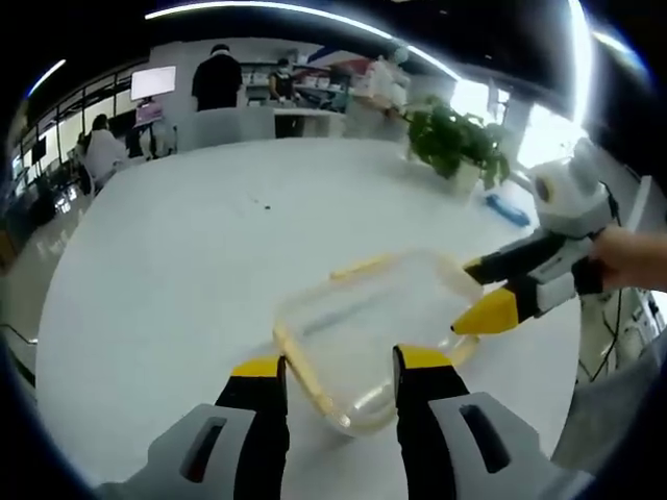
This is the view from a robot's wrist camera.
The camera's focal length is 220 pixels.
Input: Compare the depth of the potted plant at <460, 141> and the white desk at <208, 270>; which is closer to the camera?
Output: white desk
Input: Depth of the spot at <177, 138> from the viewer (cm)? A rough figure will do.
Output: 59
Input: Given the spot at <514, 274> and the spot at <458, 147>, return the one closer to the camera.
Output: spot at <514, 274>
